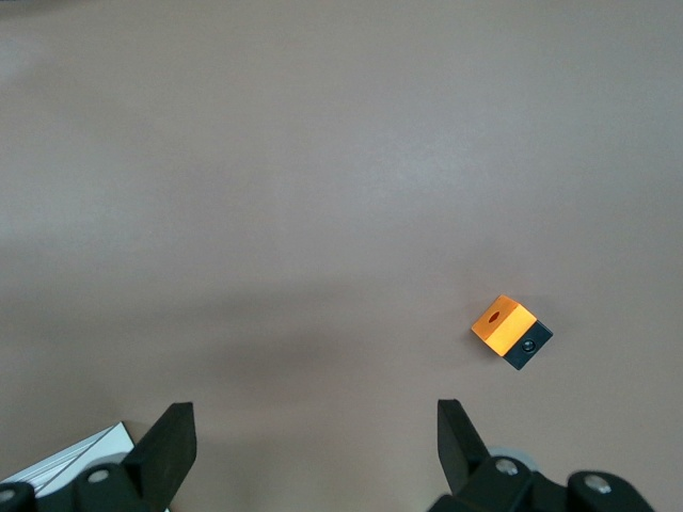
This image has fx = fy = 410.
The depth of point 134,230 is 645 mm.
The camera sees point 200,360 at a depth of 661 mm.
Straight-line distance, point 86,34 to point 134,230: 301 mm.
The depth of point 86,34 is 616 mm.
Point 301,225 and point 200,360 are 272 mm apart.
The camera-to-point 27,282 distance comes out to 658 mm.
